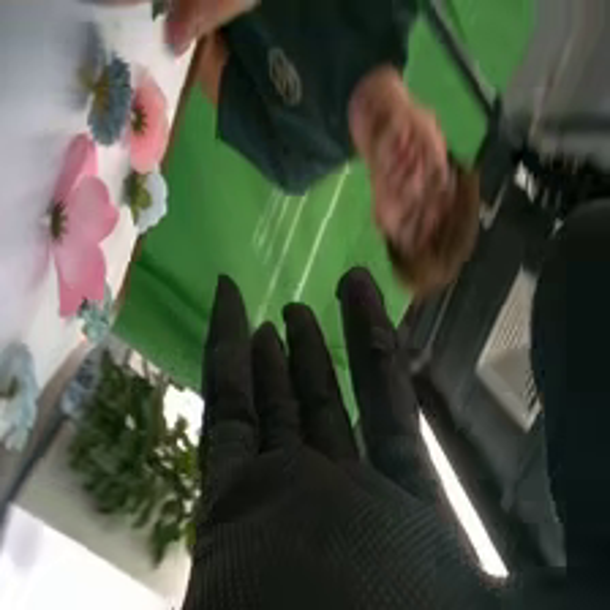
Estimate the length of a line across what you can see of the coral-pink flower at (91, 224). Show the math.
Physical size ≈ 4.4 cm
Edge pixels: (50, 224), (115, 224)
Apparent size = 115 - 50 = 65 px
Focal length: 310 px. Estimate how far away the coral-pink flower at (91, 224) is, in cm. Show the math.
Distance from the camera = focal length × physical size / apparent size = 310 × 4.4 / 65 = 21.0 cm
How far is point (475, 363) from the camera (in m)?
2.525
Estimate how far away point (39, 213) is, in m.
0.197
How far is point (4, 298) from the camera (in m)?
0.191
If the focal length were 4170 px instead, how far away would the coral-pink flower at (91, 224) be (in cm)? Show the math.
Distance from the camera = focal length × physical size / apparent size = 4170 × 4.4 / 65 = 282.3 cm
